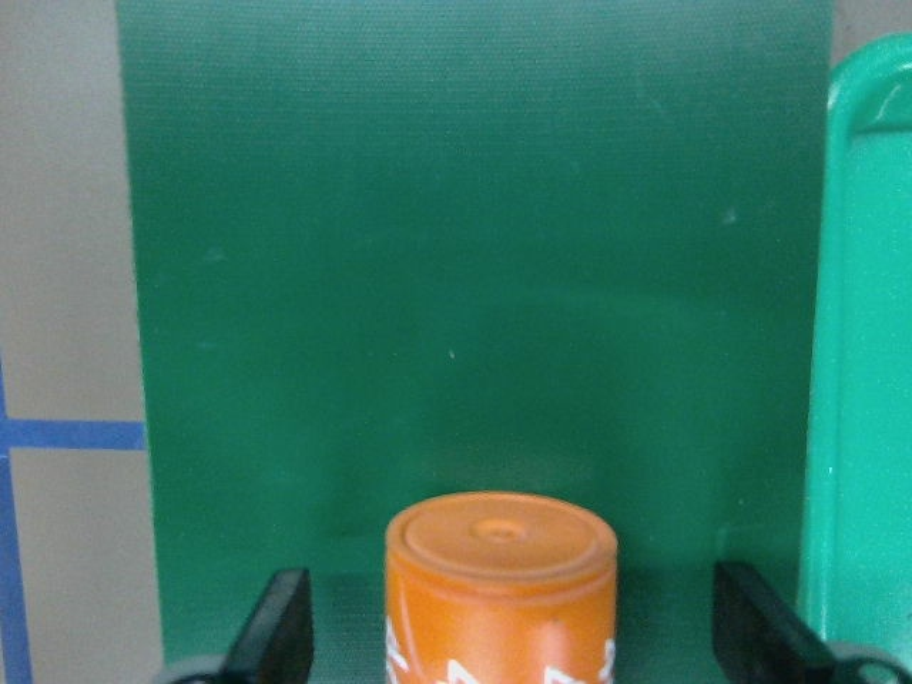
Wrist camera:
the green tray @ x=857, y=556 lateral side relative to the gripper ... Right
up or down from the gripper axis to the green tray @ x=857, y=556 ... Down
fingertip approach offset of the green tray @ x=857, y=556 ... 61 millimetres
